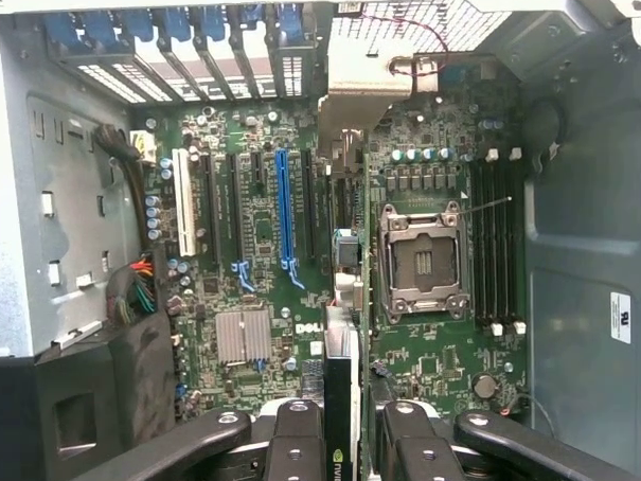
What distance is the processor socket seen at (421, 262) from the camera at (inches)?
14.1 in.
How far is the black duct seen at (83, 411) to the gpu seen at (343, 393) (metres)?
0.175 m.
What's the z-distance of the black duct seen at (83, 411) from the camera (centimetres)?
22.5 cm.
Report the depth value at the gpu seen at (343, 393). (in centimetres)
12.5 cm.
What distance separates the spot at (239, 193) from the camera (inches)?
13.7 in.
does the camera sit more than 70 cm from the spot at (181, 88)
No.
